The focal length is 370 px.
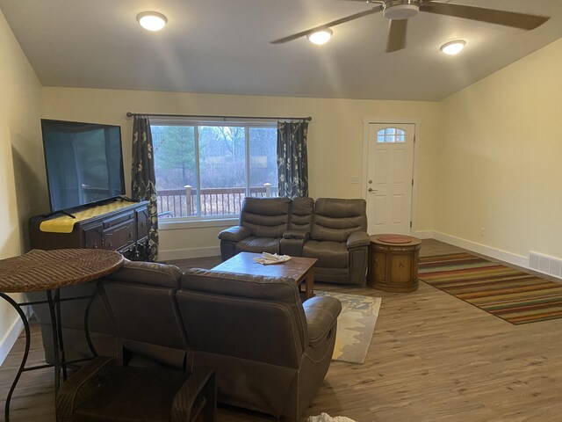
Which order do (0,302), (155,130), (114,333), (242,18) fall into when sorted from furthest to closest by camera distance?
(155,130), (242,18), (0,302), (114,333)

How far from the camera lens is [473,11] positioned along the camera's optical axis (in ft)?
9.96

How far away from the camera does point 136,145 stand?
5.00 m

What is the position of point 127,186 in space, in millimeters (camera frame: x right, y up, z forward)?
(-2164, 341, 5227)

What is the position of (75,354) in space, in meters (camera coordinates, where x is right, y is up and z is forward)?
(-1.35, -0.95, 2.44)

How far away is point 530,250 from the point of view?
494cm

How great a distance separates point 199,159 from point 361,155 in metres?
2.70

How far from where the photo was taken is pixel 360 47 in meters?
4.41

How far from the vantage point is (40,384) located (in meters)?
2.45

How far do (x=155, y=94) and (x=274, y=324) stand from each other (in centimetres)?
437

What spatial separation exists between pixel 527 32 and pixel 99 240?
519 cm

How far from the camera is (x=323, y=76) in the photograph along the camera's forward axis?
523 centimetres

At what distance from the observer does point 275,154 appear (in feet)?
19.5

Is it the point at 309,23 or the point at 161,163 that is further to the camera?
the point at 161,163

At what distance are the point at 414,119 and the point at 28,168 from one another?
571cm

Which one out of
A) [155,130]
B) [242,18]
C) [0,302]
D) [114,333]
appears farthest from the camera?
[155,130]

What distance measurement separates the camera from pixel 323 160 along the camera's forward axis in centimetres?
612

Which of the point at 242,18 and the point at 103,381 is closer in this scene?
the point at 103,381

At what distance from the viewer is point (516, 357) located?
9.16 ft

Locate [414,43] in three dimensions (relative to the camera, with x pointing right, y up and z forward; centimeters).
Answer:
(159, 200, 442)

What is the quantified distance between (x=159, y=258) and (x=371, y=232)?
358 cm

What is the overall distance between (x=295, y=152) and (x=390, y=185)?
1.94 m

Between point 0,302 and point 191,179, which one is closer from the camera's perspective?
point 0,302
